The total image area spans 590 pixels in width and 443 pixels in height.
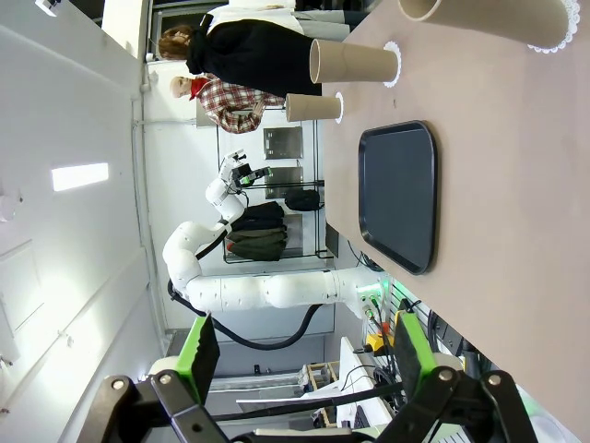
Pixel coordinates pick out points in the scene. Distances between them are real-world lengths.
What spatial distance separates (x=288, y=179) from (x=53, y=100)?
117.26 inches

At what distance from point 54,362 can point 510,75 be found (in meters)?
2.836

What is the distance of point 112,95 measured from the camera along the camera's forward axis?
3.172m

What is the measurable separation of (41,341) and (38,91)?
1835 mm

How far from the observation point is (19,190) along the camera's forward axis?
1764 millimetres

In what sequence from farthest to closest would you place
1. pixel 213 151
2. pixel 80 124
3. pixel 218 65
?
1. pixel 213 151
2. pixel 80 124
3. pixel 218 65

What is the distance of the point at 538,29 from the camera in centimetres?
19.8

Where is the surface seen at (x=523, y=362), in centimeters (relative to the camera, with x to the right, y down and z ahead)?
(29.6, 16.3, 32.4)

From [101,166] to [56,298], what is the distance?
1481mm

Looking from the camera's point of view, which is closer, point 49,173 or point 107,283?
point 49,173

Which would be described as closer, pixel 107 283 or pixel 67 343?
pixel 67 343

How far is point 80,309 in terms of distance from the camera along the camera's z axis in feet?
8.139

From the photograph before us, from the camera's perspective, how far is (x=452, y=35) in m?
0.394

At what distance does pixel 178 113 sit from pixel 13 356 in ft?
11.703

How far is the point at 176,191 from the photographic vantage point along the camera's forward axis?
14.260 ft

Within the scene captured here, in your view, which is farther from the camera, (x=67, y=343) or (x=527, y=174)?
(x=67, y=343)

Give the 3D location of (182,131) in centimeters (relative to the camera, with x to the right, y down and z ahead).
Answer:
(-137.0, -132.8, 420.5)

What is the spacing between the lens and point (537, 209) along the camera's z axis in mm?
302

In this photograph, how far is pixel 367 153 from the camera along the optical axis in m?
0.771

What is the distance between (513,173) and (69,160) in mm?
3029

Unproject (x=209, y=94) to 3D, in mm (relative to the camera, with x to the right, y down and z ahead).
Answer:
(-542, -971, 2218)

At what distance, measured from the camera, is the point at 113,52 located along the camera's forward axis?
308.4 centimetres

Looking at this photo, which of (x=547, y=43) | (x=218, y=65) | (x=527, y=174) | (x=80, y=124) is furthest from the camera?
(x=80, y=124)
